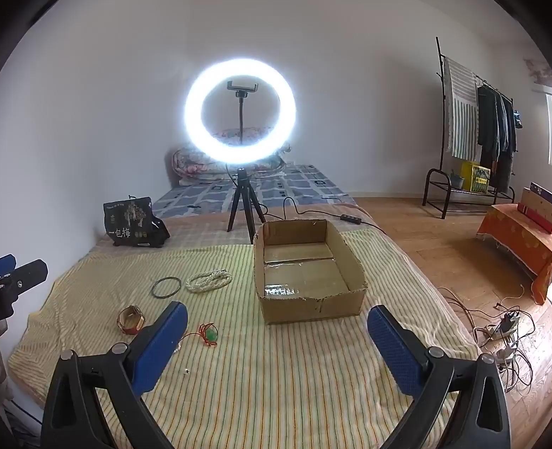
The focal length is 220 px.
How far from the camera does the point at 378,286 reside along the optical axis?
1.229ft

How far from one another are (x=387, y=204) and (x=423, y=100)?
3.812 ft

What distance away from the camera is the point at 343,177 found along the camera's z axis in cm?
186.0

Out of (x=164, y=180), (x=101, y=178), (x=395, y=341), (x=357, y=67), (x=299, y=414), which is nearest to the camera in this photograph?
(x=395, y=341)

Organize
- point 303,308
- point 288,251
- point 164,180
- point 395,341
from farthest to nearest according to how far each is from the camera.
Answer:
point 164,180 > point 288,251 > point 303,308 > point 395,341

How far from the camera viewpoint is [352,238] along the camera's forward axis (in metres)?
0.543

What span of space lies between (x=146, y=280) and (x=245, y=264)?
23.7cm

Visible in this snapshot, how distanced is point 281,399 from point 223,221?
1.914ft

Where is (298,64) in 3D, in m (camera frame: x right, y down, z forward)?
(0.187, -1.317, 1.433)

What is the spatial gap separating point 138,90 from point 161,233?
858 millimetres

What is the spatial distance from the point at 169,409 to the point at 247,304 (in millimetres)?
224

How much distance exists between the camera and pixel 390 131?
65.45 inches

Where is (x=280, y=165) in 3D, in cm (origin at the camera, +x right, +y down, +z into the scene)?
(3.1, -36.9, 133.8)

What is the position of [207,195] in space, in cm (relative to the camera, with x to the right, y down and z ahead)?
(-34.1, -14.9, 105.1)

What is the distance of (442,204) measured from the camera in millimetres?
1713

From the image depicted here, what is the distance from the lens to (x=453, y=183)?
1.444 meters

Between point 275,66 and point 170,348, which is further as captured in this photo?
point 275,66

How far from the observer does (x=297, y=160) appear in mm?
1793

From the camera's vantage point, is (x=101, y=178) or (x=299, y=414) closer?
(x=299, y=414)

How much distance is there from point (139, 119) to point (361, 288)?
1.193 m

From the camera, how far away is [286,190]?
41.71 inches

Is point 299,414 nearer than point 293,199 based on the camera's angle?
Yes

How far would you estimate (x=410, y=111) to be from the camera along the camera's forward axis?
61.37 inches
